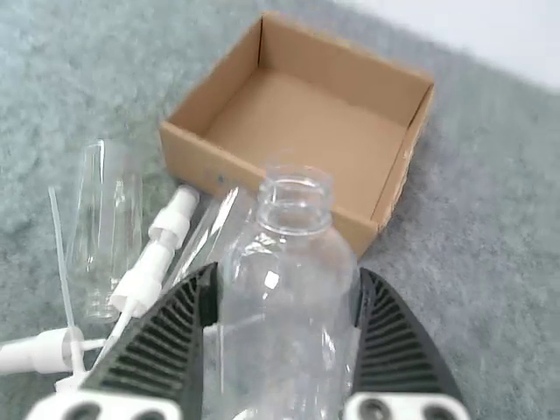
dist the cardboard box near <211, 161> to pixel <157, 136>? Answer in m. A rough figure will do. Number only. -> 0.09
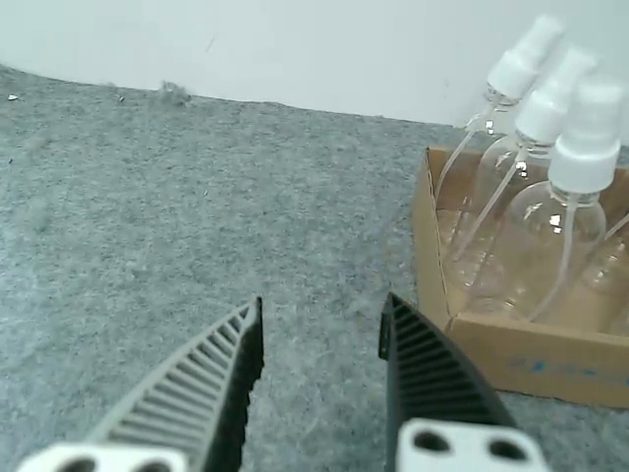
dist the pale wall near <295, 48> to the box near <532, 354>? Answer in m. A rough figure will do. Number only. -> 0.36
